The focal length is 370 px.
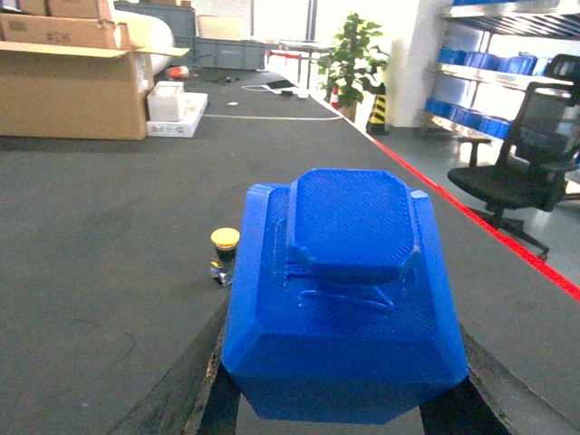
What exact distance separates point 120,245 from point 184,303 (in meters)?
0.197

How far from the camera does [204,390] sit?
0.063 m

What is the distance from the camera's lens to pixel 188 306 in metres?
0.486

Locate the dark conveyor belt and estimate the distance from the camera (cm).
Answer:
(110,255), 58.2 cm

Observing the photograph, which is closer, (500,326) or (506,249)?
(500,326)

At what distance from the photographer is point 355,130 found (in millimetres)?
1406

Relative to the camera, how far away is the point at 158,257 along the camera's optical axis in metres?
0.582

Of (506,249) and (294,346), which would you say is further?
(506,249)

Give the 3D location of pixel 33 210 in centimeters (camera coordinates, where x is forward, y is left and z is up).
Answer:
(69.5, 50.6, 2.8)

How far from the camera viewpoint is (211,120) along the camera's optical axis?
1.403 metres

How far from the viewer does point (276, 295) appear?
66 mm

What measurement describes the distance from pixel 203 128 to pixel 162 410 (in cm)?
131.9

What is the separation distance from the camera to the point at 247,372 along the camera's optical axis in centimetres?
6.8

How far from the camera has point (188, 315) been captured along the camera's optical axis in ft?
1.551

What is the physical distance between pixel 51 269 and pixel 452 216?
76.4cm

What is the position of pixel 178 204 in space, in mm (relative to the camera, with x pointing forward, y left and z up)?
(760, 249, 44)

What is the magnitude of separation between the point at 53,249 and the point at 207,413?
0.646 m
